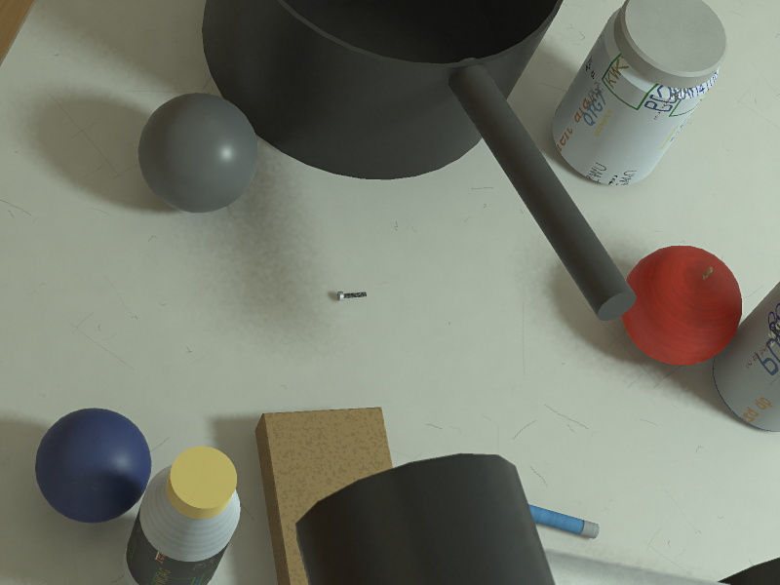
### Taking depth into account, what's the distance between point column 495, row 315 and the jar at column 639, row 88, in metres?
0.154

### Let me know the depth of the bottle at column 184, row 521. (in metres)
0.732

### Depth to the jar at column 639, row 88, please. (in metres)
0.930

